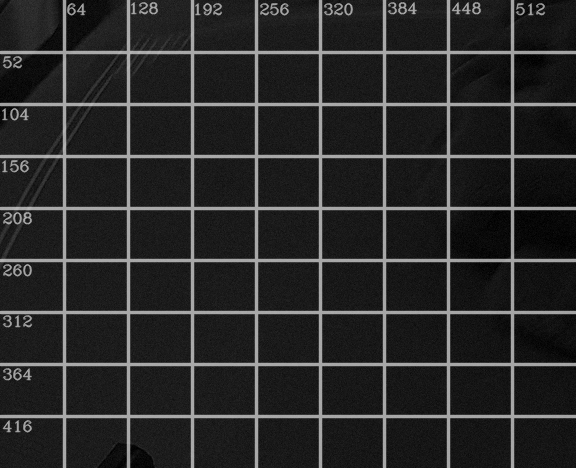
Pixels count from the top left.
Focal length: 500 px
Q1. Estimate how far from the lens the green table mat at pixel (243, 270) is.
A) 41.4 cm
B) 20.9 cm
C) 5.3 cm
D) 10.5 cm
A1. B) 20.9 cm

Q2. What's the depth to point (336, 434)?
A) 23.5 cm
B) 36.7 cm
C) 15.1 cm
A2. C) 15.1 cm

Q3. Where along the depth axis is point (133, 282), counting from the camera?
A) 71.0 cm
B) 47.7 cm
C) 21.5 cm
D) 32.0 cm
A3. C) 21.5 cm

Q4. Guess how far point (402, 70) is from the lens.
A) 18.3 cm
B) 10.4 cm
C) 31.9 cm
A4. C) 31.9 cm

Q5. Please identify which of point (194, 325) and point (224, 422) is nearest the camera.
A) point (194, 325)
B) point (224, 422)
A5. B) point (224, 422)

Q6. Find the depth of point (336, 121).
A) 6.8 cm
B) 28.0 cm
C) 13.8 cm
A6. B) 28.0 cm

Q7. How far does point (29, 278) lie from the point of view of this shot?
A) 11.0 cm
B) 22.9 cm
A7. B) 22.9 cm

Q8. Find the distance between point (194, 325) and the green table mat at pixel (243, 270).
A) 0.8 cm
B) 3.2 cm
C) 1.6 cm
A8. B) 3.2 cm

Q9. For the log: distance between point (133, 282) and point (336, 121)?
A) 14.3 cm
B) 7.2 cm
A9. A) 14.3 cm

